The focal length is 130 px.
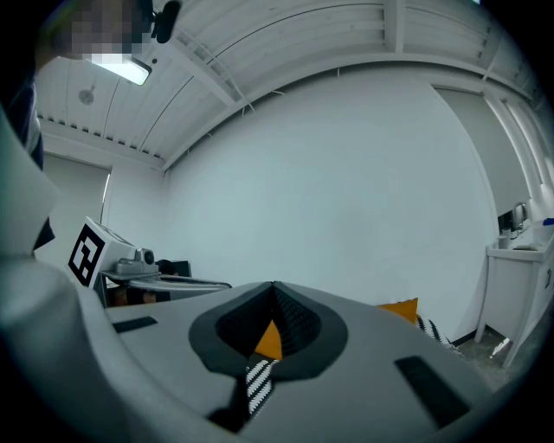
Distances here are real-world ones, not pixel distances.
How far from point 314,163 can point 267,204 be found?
47.8 centimetres

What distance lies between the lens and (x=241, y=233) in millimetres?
1104

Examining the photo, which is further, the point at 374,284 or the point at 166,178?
the point at 166,178

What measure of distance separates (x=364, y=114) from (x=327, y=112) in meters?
0.311

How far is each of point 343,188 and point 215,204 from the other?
1201mm

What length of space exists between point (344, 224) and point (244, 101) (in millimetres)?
1595

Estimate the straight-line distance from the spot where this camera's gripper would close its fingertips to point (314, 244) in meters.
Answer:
0.789

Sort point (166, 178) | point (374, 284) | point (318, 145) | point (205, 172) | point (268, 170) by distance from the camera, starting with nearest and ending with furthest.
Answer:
point (374, 284) → point (318, 145) → point (268, 170) → point (205, 172) → point (166, 178)

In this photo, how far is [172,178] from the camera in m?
1.901

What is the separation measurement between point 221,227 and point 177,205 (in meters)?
1.073

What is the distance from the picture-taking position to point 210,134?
155.7 cm

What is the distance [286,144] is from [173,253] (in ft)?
6.853

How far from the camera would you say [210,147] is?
4.913 feet

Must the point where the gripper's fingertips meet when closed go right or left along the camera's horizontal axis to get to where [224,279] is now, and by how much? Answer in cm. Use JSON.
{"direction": "left", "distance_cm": 48.3}

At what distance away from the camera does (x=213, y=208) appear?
1.306 m

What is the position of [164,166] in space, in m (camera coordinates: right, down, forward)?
(-2.104, -0.992, 1.919)

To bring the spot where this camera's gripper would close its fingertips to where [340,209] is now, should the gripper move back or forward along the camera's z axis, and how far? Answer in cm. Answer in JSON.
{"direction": "forward", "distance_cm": 68.7}

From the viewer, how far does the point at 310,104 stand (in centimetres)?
96.3

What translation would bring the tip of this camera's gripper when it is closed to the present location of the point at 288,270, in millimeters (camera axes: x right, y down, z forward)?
(101, 315, 786)

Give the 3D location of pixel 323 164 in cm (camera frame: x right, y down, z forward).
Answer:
(34.5, -39.2, 87.1)

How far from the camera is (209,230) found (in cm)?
129.6

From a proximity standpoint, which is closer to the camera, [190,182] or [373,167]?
[373,167]

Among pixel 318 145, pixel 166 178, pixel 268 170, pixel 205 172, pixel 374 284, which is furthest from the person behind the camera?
pixel 166 178

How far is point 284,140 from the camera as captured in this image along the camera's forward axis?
3.385 ft

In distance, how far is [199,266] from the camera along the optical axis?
1.326 meters

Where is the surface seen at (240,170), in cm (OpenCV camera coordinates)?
(-34.4, -47.8, 120.4)

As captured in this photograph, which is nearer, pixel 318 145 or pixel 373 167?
pixel 373 167
